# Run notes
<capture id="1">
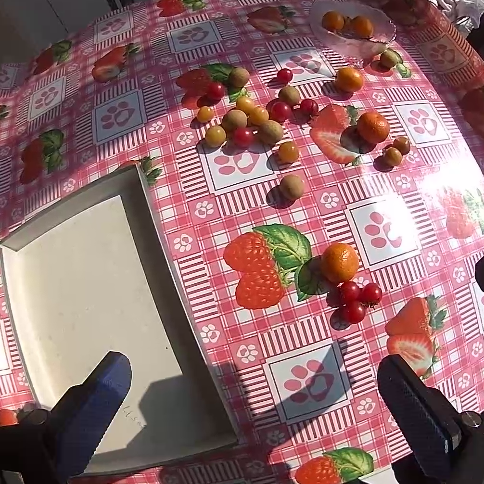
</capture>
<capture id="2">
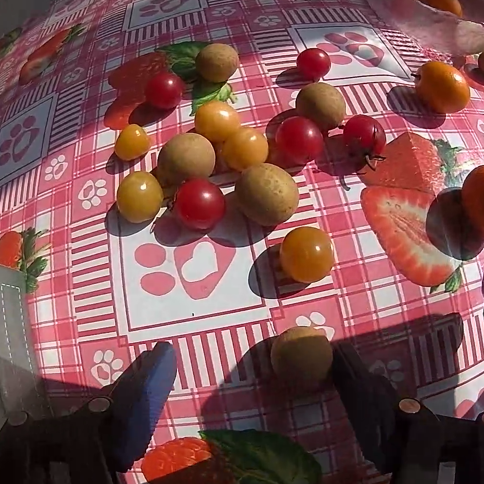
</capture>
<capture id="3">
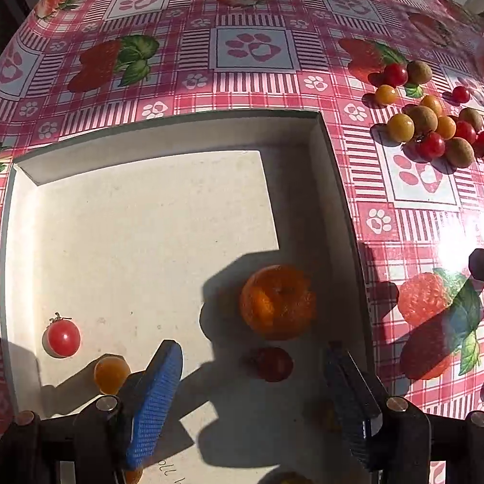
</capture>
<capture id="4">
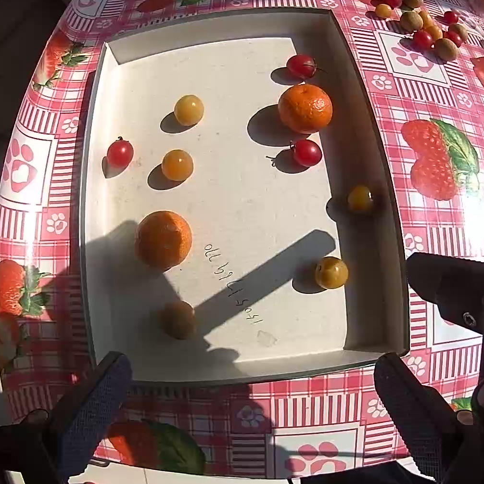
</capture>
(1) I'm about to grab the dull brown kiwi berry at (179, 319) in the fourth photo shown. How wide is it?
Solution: 2.2 cm
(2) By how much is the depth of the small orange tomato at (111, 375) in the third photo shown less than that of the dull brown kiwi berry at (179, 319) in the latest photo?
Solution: 4.1 cm
